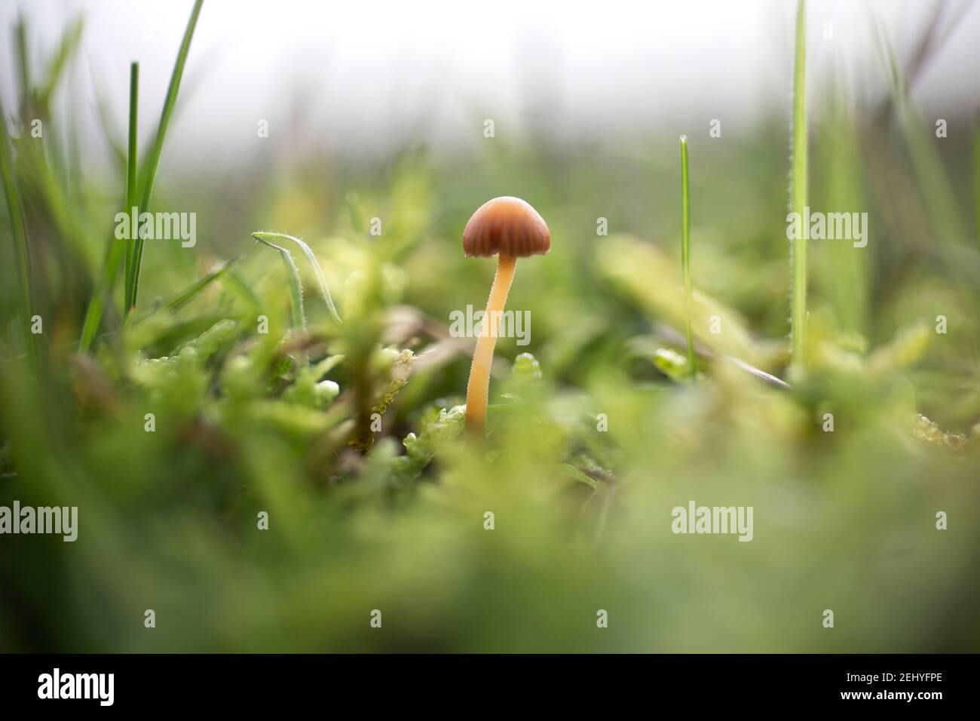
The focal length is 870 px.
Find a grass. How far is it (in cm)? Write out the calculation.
Position in the image: (686, 250)
Endpoints: (682, 136), (692, 377)
Apparent span = sqrt((692 - 682)**2 + (377 - 136)**2) = 241 px
Actual span ~ 3.7 cm
Distance from the camera = focal length * actual span / apparent span = 870 * 3.7 / 241 = 13.4 cm
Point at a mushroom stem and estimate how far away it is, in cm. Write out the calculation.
Position in the image: (486, 348)
Endpoints: (470, 430), (506, 255)
Apparent span = sqrt((506 - 470)**2 + (430 - 255)**2) = 179 px
Actual span ~ 2.6 cm
Distance from the camera = focal length * actual span / apparent span = 870 * 2.6 / 179 = 12.6 cm
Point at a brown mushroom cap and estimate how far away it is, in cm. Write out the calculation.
Position in the image: (506, 230)
Endpoints: (463, 230), (549, 232)
Apparent span = sqrt((549 - 463)**2 + (232 - 230)**2) = 86 px
Actual span ~ 1.3 cm
Distance from the camera = focal length * actual span / apparent span = 870 * 1.3 / 86 = 13.2 cm
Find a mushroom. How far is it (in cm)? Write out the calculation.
Position in the image: (509, 245)
Endpoints: (470, 430), (512, 198)
Apparent span = sqrt((512 - 470)**2 + (430 - 198)**2) = 236 px
Actual span ~ 3.5 cm
Distance from the camera = focal length * actual span / apparent span = 870 * 3.5 / 236 = 12.9 cm
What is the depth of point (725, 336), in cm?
15.6
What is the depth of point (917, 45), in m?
0.159
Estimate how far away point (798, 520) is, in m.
0.095
